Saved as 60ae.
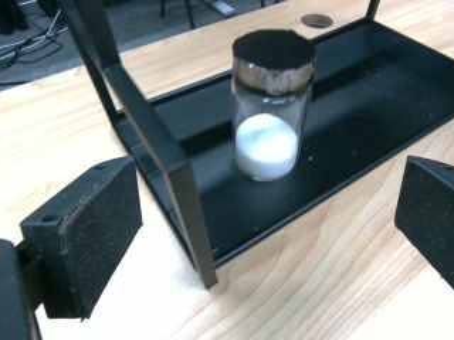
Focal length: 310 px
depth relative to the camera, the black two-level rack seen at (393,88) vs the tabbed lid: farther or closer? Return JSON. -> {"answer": "farther"}
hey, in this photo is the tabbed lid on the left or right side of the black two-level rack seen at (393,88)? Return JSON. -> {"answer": "left"}
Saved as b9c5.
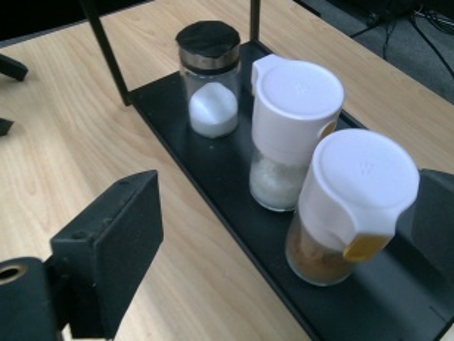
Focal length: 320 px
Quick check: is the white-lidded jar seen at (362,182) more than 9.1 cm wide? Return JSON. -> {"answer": false}
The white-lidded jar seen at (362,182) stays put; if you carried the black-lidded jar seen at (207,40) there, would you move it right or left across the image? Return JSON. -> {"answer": "right"}
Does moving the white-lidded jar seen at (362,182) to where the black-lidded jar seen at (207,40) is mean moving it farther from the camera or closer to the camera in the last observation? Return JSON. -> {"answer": "farther"}
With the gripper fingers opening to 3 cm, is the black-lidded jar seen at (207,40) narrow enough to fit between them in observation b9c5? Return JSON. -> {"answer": false}
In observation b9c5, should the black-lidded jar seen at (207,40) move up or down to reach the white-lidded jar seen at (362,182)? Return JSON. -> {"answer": "down"}
